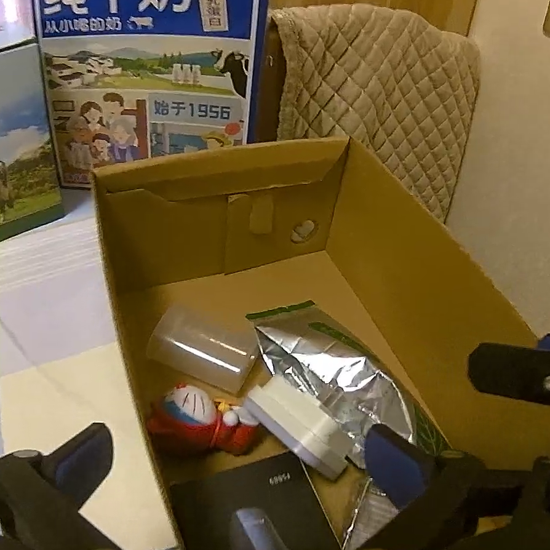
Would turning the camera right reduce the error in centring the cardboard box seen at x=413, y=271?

yes

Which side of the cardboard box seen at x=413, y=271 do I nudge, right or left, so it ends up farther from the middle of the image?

left

